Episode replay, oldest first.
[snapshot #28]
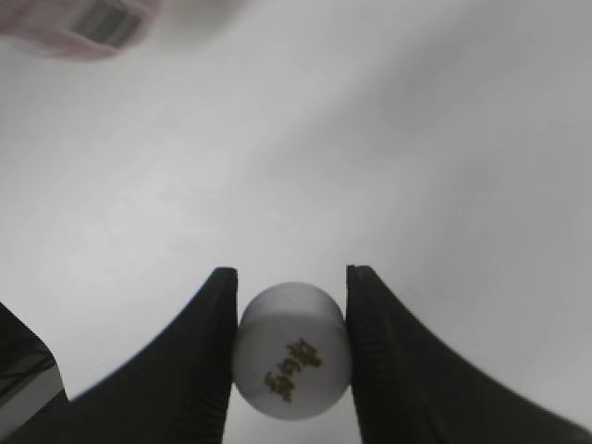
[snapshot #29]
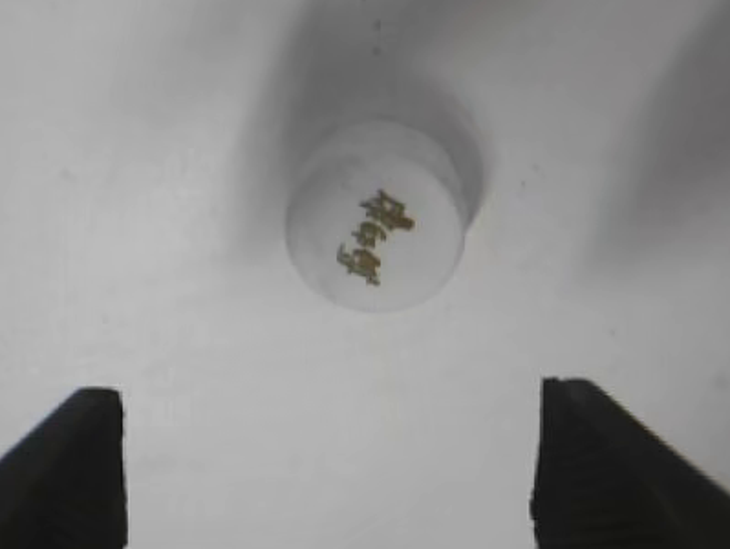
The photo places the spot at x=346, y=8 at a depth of 12.2 cm.
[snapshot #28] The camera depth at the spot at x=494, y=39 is 25.6 cm.
